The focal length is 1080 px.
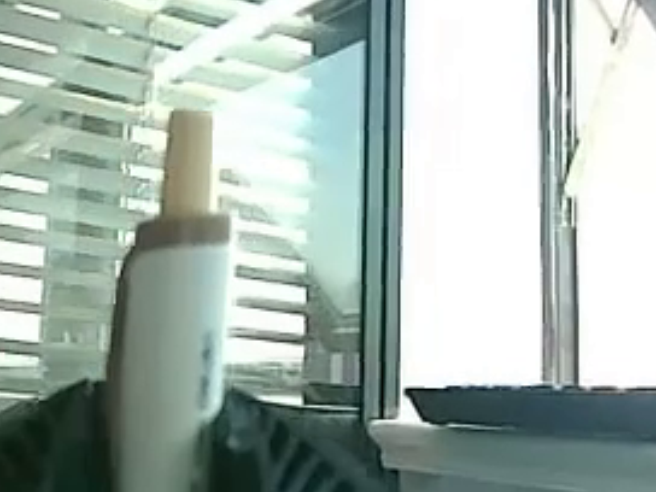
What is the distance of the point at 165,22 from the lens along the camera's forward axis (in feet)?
2.37

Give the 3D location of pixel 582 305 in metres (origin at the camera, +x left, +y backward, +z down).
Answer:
(-0.194, -0.863, 0.045)

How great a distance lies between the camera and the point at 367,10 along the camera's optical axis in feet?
2.59

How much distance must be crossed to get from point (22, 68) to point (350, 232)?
25.5cm

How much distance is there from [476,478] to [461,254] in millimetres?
198

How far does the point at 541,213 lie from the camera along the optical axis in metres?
0.85

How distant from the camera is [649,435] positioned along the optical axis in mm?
542

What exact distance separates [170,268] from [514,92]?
0.76 meters

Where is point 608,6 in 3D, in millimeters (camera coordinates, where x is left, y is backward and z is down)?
(-228, -913, -197)

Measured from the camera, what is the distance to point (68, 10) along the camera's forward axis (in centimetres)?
68.7

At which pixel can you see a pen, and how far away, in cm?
(165, 329), 11.6 cm

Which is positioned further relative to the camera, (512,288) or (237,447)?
(512,288)

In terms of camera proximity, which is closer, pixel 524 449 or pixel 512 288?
pixel 524 449

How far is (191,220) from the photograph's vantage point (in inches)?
4.48

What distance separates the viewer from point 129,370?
119 millimetres

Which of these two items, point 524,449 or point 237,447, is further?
point 524,449

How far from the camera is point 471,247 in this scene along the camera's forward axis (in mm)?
802

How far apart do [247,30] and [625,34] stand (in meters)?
0.34
